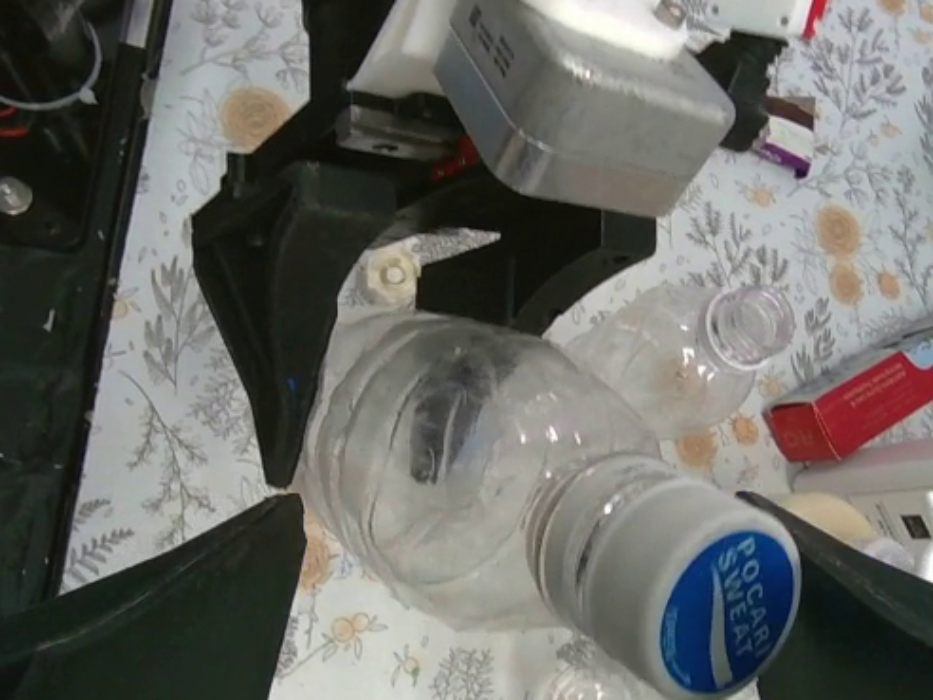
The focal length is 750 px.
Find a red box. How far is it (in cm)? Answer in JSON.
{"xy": [858, 399], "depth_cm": 46.6}
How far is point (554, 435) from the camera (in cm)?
13.4
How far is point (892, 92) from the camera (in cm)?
58.4
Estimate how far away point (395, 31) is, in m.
0.142
